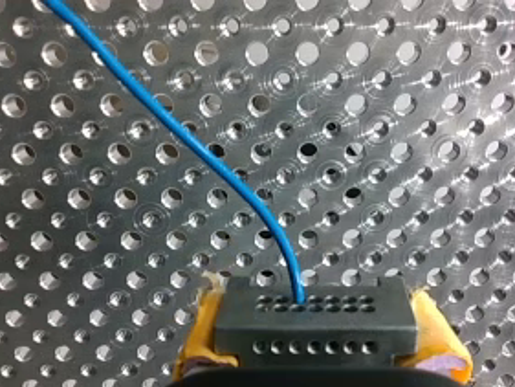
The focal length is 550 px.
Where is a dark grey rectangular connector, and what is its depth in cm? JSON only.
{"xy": [350, 329], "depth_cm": 11.2}
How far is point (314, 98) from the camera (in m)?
0.23
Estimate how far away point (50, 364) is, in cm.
27.5
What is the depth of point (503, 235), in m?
0.25
